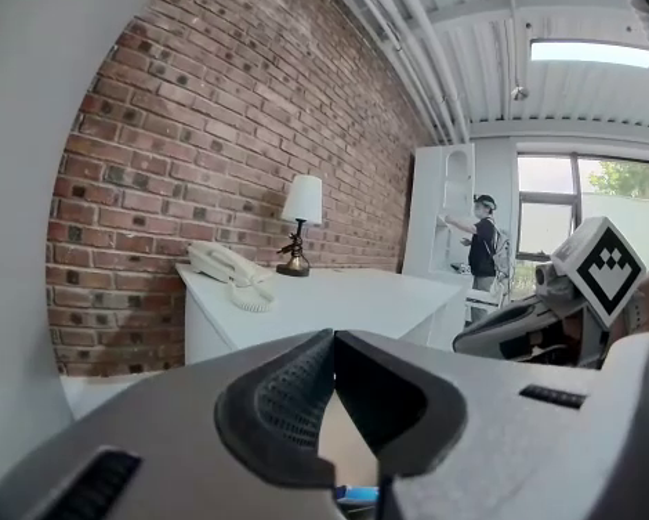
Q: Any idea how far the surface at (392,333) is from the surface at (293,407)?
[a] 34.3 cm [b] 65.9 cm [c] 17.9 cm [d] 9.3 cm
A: [a]
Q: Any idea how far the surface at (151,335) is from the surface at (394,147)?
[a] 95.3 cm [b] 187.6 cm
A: [b]
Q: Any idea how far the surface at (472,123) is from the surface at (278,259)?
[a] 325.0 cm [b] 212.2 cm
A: [a]
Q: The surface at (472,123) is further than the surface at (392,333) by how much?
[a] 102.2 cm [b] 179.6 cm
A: [b]
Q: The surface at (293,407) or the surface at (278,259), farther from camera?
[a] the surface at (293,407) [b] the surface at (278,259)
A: [b]
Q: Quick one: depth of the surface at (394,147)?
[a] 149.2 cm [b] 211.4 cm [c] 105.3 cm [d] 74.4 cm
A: [a]
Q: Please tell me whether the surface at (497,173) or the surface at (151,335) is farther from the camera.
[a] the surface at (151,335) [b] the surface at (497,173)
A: [b]
